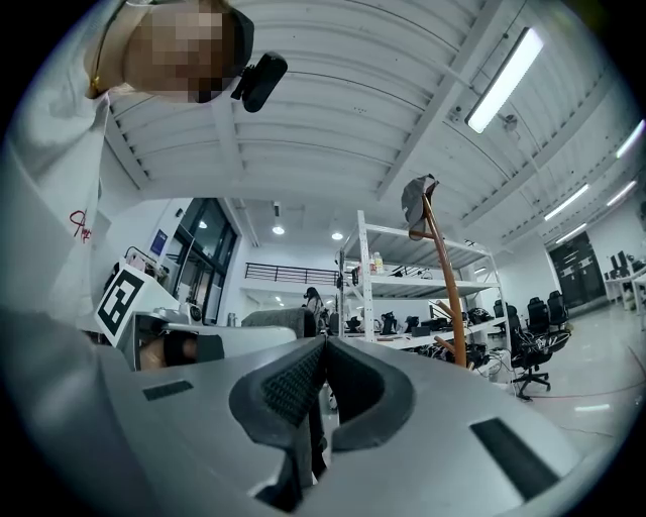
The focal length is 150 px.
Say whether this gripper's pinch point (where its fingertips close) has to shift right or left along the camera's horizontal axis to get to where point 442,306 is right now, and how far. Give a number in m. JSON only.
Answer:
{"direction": "right", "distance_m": 0.330}

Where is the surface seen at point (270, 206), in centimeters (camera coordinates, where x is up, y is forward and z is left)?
(172.1, 464.2, 181.8)

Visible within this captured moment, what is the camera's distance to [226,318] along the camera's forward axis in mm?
5022

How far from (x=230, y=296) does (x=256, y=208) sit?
3516 millimetres

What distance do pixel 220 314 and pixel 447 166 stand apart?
7220 mm

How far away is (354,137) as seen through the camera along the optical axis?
136.8 cm

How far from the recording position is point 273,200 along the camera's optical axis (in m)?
1.957

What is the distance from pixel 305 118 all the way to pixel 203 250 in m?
4.550

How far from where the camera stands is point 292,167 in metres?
1.715

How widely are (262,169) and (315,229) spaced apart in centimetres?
401.2

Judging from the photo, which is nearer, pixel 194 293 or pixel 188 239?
pixel 188 239

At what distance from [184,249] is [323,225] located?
14.486 feet

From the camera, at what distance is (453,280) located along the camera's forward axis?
39.4 cm

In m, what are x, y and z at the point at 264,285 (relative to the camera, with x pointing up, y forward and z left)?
(-1.108, 6.212, 2.609)

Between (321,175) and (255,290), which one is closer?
(321,175)

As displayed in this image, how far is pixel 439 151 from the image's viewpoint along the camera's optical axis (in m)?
1.344

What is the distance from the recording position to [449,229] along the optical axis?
2404mm

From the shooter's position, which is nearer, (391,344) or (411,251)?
(391,344)

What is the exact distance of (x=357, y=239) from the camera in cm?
129.9

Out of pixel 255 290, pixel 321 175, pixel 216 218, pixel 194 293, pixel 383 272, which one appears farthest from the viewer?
pixel 255 290

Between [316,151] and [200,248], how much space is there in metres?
4.246

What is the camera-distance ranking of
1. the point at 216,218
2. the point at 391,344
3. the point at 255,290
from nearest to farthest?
the point at 391,344
the point at 216,218
the point at 255,290

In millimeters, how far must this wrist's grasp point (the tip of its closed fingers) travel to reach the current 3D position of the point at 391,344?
917

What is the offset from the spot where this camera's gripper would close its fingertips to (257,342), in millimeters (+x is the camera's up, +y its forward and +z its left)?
(-8, -9, 42)

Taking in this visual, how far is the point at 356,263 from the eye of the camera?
1631 mm

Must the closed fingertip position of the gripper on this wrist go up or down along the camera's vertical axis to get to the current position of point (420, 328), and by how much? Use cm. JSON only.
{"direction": "down", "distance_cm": 46.2}

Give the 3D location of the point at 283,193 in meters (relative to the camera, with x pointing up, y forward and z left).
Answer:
(0.860, 1.853, 0.557)
